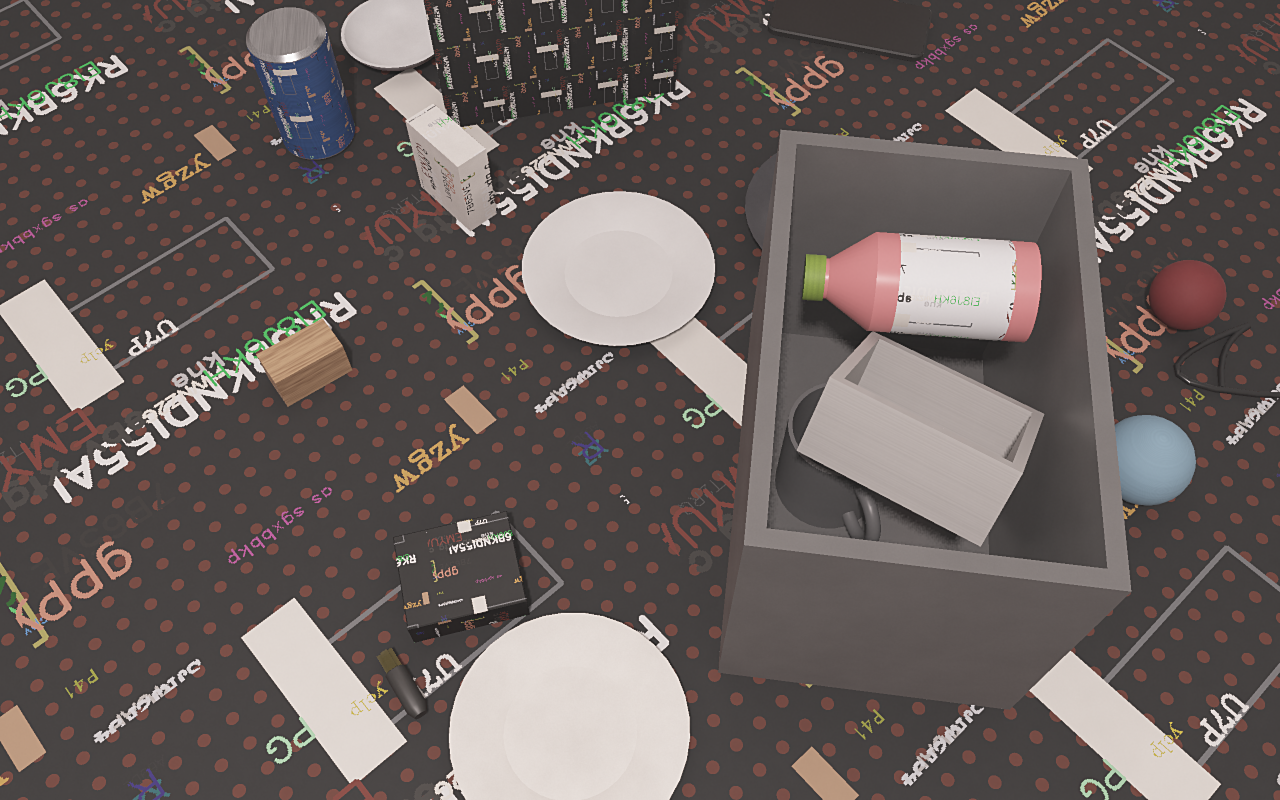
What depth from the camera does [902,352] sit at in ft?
2.38

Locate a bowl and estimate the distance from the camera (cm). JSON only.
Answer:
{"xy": [388, 34], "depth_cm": 110.1}

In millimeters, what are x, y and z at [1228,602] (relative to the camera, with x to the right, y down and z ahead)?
(423, 146, 807)

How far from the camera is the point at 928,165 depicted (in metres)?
0.74

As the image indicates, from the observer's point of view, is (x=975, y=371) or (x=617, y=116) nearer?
(x=975, y=371)

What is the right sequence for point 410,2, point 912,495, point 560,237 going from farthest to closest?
1. point 410,2
2. point 560,237
3. point 912,495

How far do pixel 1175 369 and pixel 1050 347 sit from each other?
0.24m

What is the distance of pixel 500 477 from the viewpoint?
2.811 feet

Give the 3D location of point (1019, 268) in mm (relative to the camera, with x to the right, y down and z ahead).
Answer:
(234, -81, 694)

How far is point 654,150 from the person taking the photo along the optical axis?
1.03 metres

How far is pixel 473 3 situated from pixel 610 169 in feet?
0.61

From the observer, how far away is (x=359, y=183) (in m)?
1.01

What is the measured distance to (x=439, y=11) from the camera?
36.55 inches

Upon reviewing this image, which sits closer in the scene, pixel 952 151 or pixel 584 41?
pixel 952 151

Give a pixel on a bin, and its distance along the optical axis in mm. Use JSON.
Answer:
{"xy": [917, 445], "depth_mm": 643}

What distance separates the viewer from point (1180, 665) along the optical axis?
2.569 ft

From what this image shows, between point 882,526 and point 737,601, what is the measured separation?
21.3 centimetres

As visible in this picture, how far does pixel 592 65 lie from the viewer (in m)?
1.02

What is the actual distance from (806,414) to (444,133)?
14.96 inches
